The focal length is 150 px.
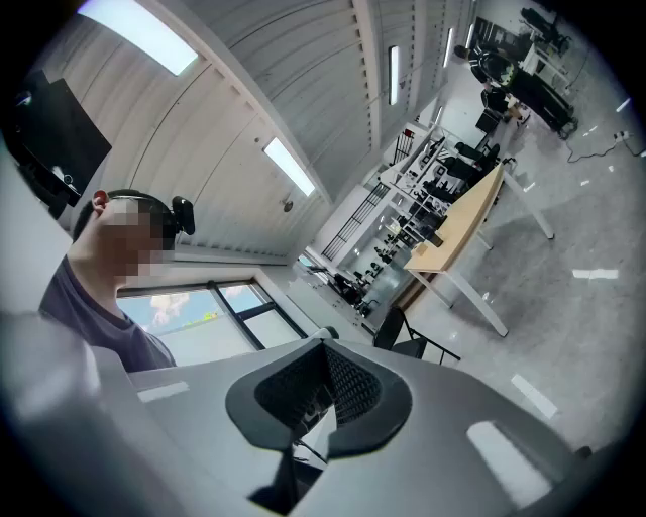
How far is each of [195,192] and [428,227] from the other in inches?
86.26

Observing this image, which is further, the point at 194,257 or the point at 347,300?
the point at 347,300

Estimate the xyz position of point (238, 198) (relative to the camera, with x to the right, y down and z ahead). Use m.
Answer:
(-1.100, -0.835, 1.760)

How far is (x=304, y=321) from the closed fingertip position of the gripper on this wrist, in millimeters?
2483

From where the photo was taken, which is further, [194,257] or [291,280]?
[291,280]

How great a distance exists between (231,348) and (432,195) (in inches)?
151.16

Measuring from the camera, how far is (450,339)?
1086 mm

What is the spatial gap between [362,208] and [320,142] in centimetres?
326.2

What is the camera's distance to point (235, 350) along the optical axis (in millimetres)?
1449

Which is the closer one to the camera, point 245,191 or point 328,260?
point 245,191

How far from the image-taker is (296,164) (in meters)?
1.64

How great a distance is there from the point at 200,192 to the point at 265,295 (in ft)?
6.18

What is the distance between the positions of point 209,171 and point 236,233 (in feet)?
3.43

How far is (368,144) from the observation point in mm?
3075

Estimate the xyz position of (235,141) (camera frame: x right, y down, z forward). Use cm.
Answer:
(-91.0, -125.5, 121.7)

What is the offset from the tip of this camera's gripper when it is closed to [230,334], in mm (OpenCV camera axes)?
(-1104, 816, 1467)

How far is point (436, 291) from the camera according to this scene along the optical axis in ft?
4.96

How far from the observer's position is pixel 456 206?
3.815 feet

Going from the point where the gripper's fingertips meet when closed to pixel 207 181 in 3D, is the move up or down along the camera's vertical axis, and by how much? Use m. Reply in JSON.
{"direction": "up", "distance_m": 0.915}

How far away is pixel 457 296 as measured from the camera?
143.6 centimetres

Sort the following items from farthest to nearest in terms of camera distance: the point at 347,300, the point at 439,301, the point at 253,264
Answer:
the point at 347,300
the point at 253,264
the point at 439,301

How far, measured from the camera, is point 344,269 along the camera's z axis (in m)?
5.17

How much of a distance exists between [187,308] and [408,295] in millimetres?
3414

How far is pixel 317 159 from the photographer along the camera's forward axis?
229.4cm

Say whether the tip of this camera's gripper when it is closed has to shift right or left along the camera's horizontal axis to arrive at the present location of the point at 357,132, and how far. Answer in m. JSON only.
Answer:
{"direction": "right", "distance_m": 0.698}

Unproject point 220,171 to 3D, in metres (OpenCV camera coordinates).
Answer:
(-1.108, -0.987, 1.324)

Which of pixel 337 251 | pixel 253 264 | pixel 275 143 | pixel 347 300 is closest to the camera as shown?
pixel 275 143
